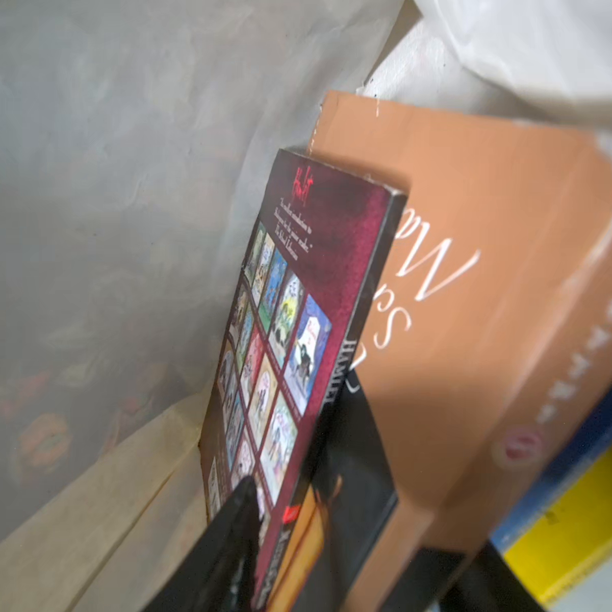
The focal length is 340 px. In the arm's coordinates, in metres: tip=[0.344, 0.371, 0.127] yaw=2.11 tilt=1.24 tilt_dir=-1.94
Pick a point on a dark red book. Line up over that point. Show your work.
Dark red book: pixel (303, 319)
Going straight down, the gripper lands at: (331, 494)
Error right in the picture ~ 0.000 m
Error up in the picture ~ 0.045 m
Picture right, in the arm's axes = (cos(yaw), sin(yaw)) = (cos(2.11), sin(2.11)) = (-0.513, 0.858)
Picture up, in the arm's axes = (-sin(yaw), cos(yaw)) = (-0.858, -0.513)
Move = error right * picture right + error up * picture up = 0.000 * (-0.513, 0.858) + 0.045 * (-0.858, -0.513) = (-0.039, -0.023) m
Goal = tip + move = (0.344, 0.371) + (-0.039, -0.023) = (0.305, 0.348) m
Length of the move = sqrt((-0.039)**2 + (-0.023)**2) = 0.045 m
Lined up before moving (within 0.02 m)? 0.045 >= 0.02, so no
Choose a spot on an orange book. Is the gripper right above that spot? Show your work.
Orange book: pixel (488, 264)
Going straight down, the gripper lands at: (331, 494)
Error right in the picture ~ 0.063 m
Error up in the picture ~ 0.037 m
Picture right, in the arm's axes = (cos(yaw), sin(yaw)) = (cos(2.11), sin(2.11)) = (-0.513, 0.858)
Picture up, in the arm's axes = (-sin(yaw), cos(yaw)) = (-0.858, -0.513)
Move = error right * picture right + error up * picture up = 0.063 * (-0.513, 0.858) + 0.037 * (-0.858, -0.513) = (-0.064, 0.035) m
Goal = tip + move = (0.344, 0.371) + (-0.064, 0.035) = (0.280, 0.406) m
Length of the move = sqrt((-0.064)**2 + 0.035**2) = 0.073 m
Lined up (within 0.02 m)? 0.073 >= 0.02, so no
